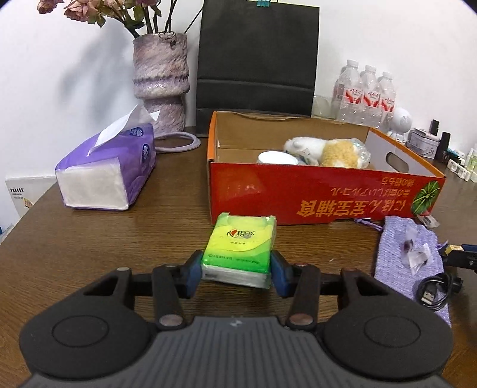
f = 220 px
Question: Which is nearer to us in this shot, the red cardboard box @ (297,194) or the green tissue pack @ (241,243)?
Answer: the green tissue pack

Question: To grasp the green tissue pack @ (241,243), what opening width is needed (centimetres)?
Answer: 4 cm

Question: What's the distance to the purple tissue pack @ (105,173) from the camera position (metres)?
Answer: 0.21 m

